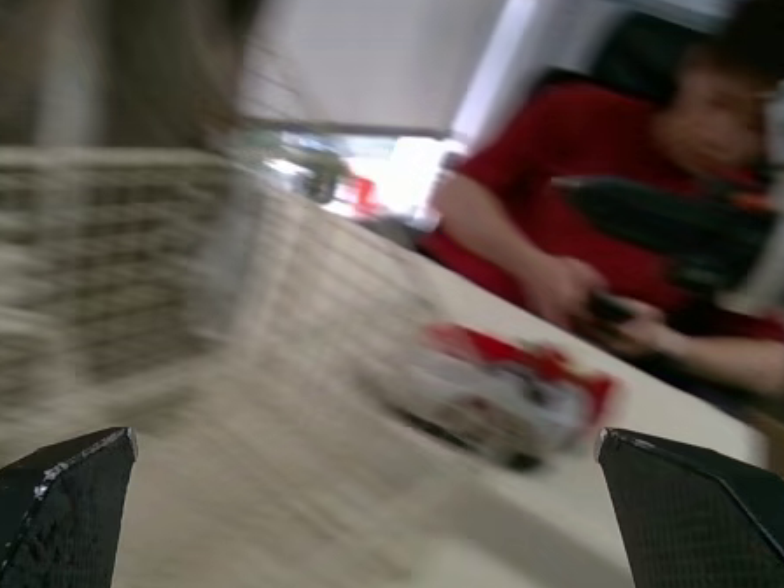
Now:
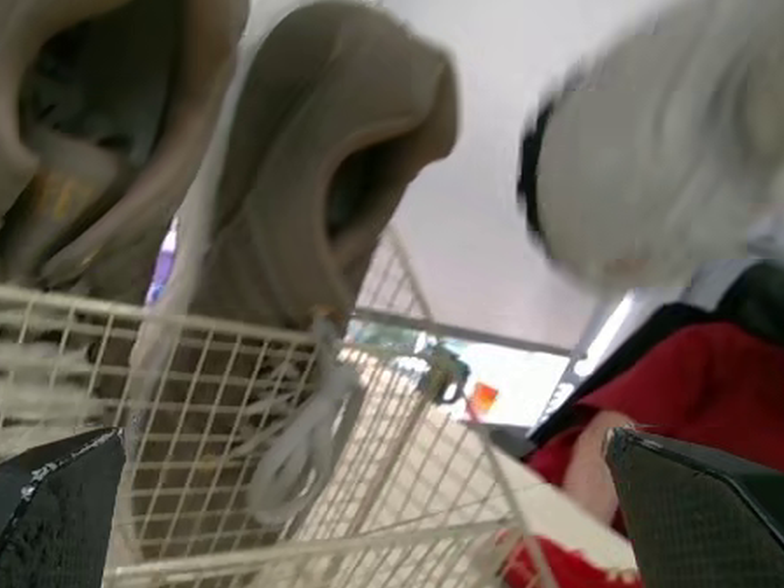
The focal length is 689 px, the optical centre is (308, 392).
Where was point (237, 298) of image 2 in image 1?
[131, 123]
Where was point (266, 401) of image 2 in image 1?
[179, 223]
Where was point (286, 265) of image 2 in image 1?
[173, 81]
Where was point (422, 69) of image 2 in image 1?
out of view
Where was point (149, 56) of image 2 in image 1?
out of view
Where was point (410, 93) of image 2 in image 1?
out of view
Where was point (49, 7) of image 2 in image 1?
out of view
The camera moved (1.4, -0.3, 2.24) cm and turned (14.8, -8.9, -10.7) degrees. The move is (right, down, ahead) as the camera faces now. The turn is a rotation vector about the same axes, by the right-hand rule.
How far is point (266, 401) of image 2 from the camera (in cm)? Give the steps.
Match in image 1: (179, 223)
Lens distortion: small
Corrected for the turn = (179, 223) rotated by (-14.8, 8.9, 10.7) degrees = (305, 395)
Shift in x = 305 - 266 = 39 px
Pixels from centre = 305 - 308 = -3 px
Depth = (focal length * move right - pixels from centre * move ahead) / shift = (689 * 1.4 - (-3) * 2.24) / 39 = (964.6 - (-6.72)) / 39 = 971.32 / 39 = 24.9 cm
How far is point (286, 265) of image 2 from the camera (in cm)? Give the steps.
Match in image 1: (173, 81)
Lens distortion: small
Corrected for the turn = (173, 81) rotated by (-14.8, 8.9, 10.7) degrees = (327, 271)
Shift in x = 327 - 286 = 41 px
Pixels from centre = 327 - 308 = 19 px
Depth = (focal length * move right - pixels from centre * move ahead) / shift = (689 * 1.4 - 19 * 2.24) / 41 = (964.6 - 42.56) / 41 = 922.04 / 41 = 22.5 cm
